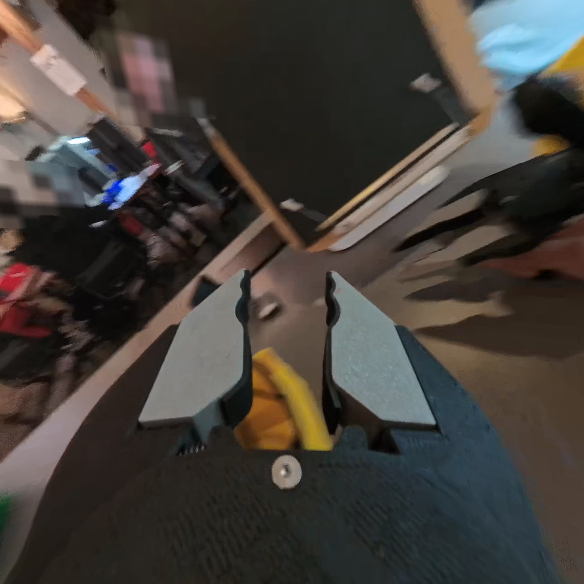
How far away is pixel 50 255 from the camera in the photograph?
1630mm

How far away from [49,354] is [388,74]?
8.649 feet

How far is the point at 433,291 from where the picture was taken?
341mm

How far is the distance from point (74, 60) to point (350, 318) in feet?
25.800

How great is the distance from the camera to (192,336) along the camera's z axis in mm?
87

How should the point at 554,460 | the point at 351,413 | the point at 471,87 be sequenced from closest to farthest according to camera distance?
the point at 351,413, the point at 554,460, the point at 471,87

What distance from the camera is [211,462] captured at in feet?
0.165

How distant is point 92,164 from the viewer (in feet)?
4.903

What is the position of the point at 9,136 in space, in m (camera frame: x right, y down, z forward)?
(-5.353, -2.957, 4.783)

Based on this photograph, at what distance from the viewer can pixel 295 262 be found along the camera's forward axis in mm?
514

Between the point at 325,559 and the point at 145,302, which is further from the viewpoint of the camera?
the point at 145,302

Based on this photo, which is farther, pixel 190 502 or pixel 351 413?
pixel 351 413

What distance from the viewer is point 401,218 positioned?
432 mm

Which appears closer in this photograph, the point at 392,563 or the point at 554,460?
the point at 392,563

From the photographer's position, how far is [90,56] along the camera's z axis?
5014 millimetres

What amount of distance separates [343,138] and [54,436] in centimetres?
95.3

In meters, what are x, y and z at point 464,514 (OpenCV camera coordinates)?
(0.031, 0.039, 0.044)

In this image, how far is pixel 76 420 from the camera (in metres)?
0.629

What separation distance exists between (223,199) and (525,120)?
1953mm

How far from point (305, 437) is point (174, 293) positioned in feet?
7.448

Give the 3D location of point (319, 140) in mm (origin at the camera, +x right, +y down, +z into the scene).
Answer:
(37, -201, 339)

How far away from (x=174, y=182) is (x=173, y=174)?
124.0 centimetres

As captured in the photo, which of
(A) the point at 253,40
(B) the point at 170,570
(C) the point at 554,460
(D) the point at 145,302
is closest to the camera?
(B) the point at 170,570
